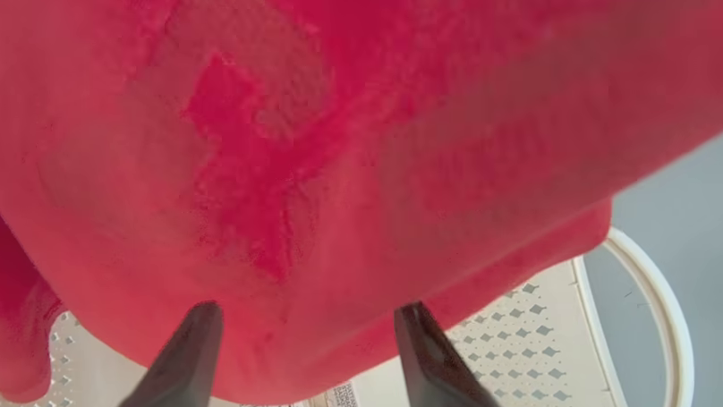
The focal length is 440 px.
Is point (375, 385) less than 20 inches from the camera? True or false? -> True
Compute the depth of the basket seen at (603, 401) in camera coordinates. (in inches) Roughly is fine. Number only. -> 8
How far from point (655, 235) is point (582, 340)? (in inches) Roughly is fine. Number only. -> 11
